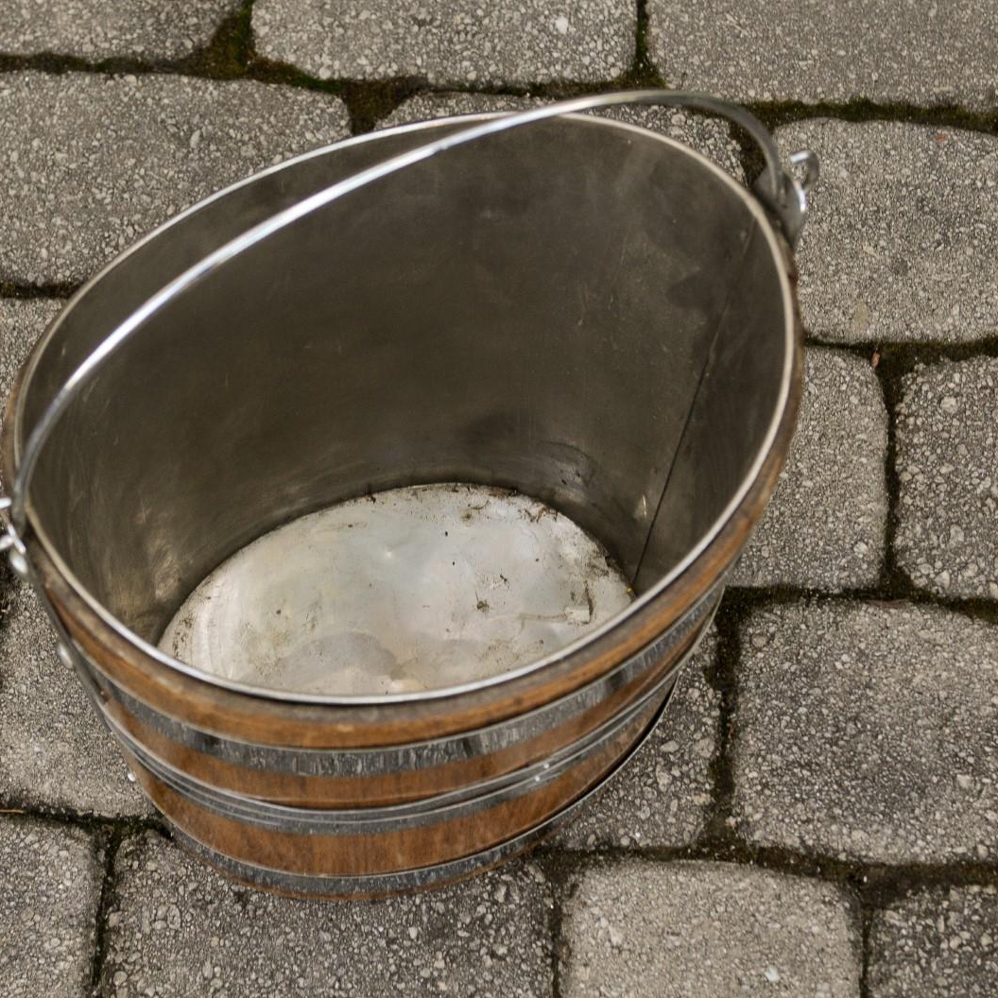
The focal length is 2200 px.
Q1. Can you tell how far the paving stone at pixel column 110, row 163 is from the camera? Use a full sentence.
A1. Measured from the camera, the paving stone at pixel column 110, row 163 is 120.5 cm away.

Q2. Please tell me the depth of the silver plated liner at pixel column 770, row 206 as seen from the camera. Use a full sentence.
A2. Measured from the camera, the silver plated liner at pixel column 770, row 206 is 86.2 cm away.

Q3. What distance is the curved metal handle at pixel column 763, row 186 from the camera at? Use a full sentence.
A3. The curved metal handle at pixel column 763, row 186 has a depth from the camera of 86.5 cm.

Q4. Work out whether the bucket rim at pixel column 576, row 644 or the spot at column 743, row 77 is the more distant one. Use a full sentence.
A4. Measured from the camera, the farther of the bucket rim at pixel column 576, row 644 and the spot at column 743, row 77 is the spot at column 743, row 77.

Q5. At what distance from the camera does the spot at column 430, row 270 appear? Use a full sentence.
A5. The spot at column 430, row 270 appears at a camera distance of 98.8 cm.

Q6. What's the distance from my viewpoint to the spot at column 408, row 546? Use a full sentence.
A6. The spot at column 408, row 546 lies at roughly 109.4 cm from the camera.

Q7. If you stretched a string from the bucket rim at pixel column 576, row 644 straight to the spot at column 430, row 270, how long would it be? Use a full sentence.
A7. The distance from the bucket rim at pixel column 576, row 644 to the spot at column 430, row 270 is 25.6 cm.

